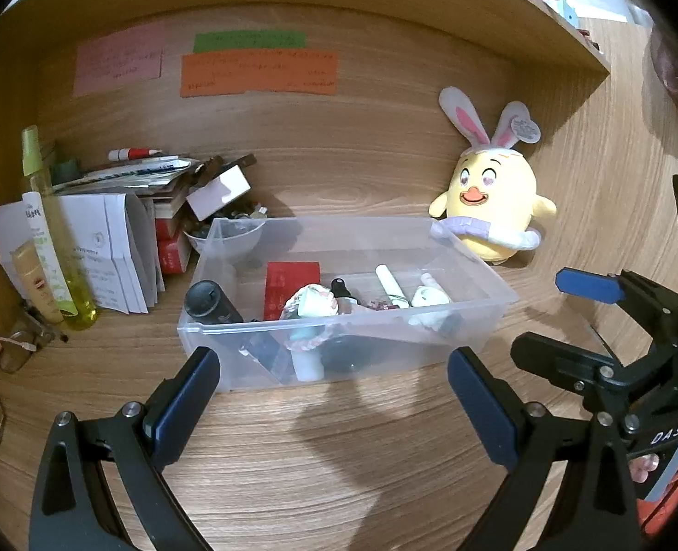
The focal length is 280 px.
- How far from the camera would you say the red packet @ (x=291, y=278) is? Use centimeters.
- Somewhere near 28.2 centimeters.
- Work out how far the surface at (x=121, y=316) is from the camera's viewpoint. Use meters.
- 0.240 meters from the camera.
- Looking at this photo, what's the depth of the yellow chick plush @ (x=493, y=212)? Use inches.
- 13.2 inches or so.
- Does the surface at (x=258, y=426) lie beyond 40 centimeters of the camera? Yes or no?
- No.
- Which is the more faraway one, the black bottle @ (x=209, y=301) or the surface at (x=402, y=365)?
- The surface at (x=402, y=365), it's more distant.
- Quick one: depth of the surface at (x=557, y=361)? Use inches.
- Approximately 3.6 inches.
